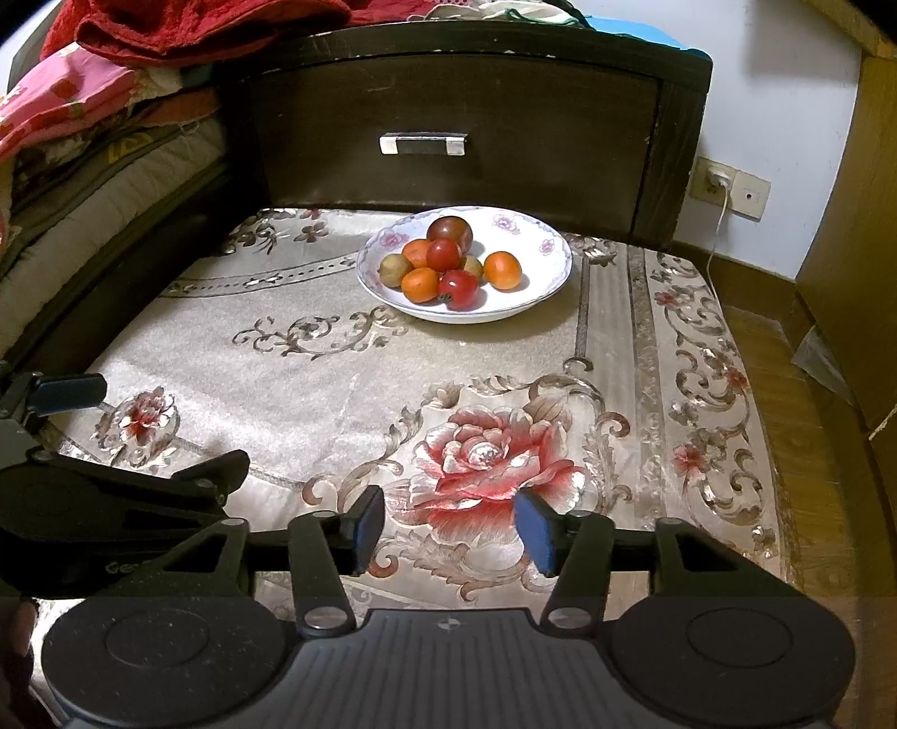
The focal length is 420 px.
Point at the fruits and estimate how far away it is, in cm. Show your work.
Location: (449, 264)
Edges: (426, 252), (461, 258)
Apparent size = sqrt((461 - 426)**2 + (258 - 252)**2) = 36 px
Real size ~ 2.8 cm
Depth = focal length * real size / apparent size = 420 * 2.8 / 36 = 32.7 cm
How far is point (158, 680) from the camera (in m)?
0.034
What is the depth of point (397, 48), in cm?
29.5
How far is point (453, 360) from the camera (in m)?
0.295
